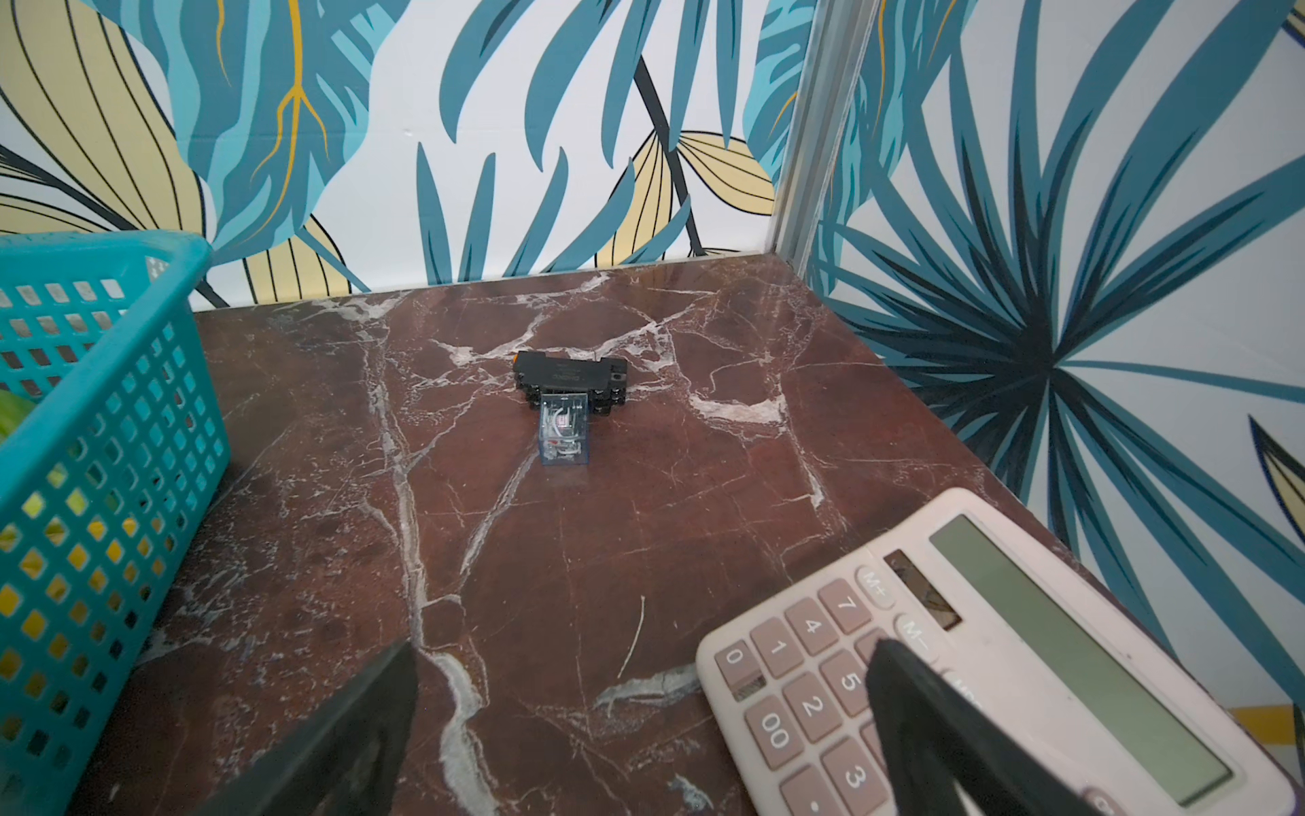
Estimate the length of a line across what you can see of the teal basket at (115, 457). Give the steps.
Real size: about 18.7 cm
Opposite edges: (114, 234), (114, 702)
Size in the image = 702 - 234 = 468 px
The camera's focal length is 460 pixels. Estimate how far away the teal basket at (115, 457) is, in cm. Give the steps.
Distance from the camera = focal length * real size / size in the image = 460 * 18.7 / 468 = 18.4 cm
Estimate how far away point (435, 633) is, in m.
0.198
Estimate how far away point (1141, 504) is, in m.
0.248
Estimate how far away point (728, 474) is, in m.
0.265
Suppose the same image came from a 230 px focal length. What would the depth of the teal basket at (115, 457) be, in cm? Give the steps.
Distance from the camera = focal length * real size / size in the image = 230 * 18.7 / 468 = 9.2 cm
